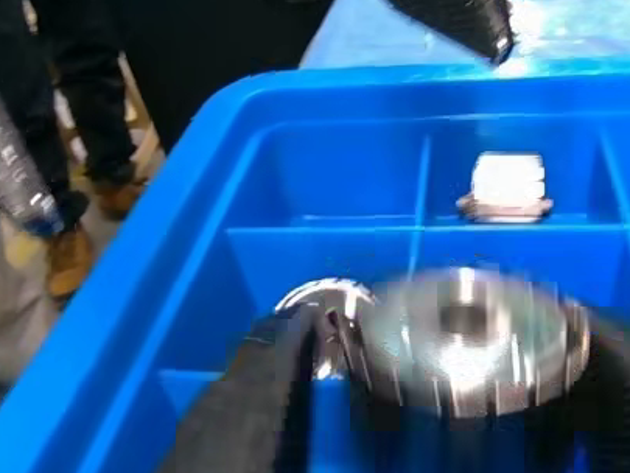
<question>Does the camera see the spot at 377,246 from a shorter distance than the spot at 287,364?</question>
<answer>no</answer>
<question>Compute the depth of the spot at 534,308 in camera coordinates. Roughly is fine. Use a full sentence.</question>
<answer>Along the camera's viewing axis, the spot at 534,308 is 8 centimeters out.</answer>
<question>Let me know the depth of the spot at 67,397. Roughly is fine. Use a full sentence.</question>
<answer>From the lens, the spot at 67,397 is about 11 centimeters away.</answer>
<question>From the camera's point of view, is the spot at 422,209 or the spot at 414,361 farther away? Use a full sentence.</question>
<answer>Depth comparison of the spot at 414,361 and the spot at 422,209: the farther is the spot at 422,209.</answer>
<question>Can you tell how far the spot at 266,263 is from the camera? Roughly is fine. Use a full sentence.</question>
<answer>The distance between the lens and the spot at 266,263 is 16 centimeters.</answer>
